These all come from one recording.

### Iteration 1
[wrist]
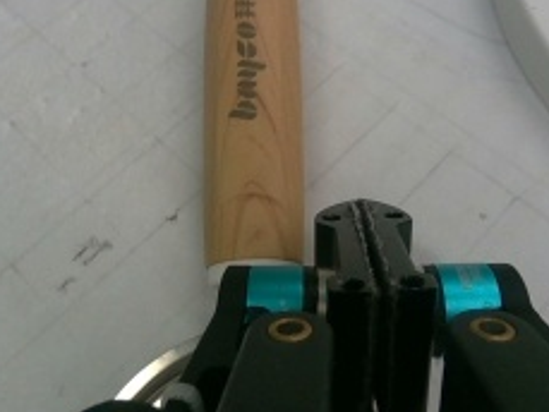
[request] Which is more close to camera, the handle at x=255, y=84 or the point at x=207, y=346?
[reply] Closer: the point at x=207, y=346

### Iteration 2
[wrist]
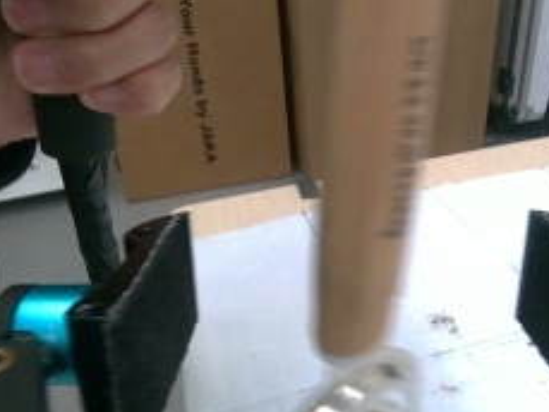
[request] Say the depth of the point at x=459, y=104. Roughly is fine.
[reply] Roughly 1987 mm from the viewpoint.
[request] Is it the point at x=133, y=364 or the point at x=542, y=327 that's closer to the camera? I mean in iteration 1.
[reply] The point at x=542, y=327 is closer.
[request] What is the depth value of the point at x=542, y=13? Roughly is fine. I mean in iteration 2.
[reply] It's 1915 mm away.
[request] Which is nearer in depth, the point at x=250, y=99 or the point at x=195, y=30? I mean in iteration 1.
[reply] It's the point at x=250, y=99.
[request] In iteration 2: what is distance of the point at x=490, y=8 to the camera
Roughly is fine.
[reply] Roughly 1848 mm.
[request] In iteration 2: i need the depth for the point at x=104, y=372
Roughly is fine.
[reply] It's roughly 69 mm from the lens.
